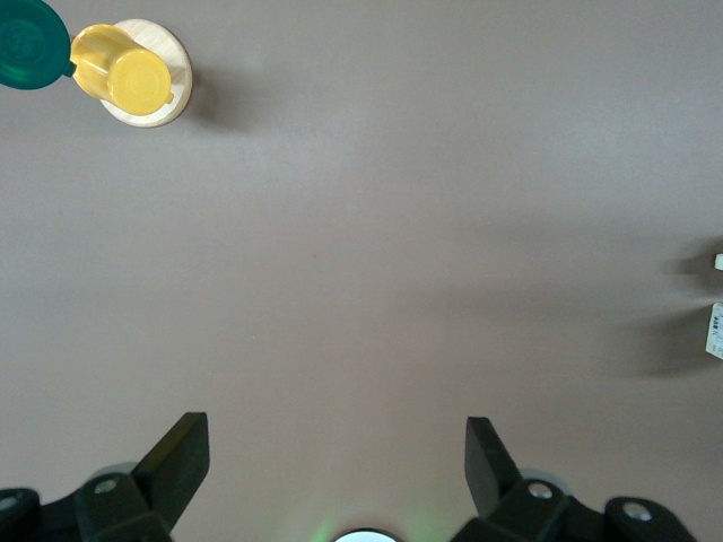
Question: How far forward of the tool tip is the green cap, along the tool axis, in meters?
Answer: 0.17

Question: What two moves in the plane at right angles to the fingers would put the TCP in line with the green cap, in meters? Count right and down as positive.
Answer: [-0.23, -0.22]

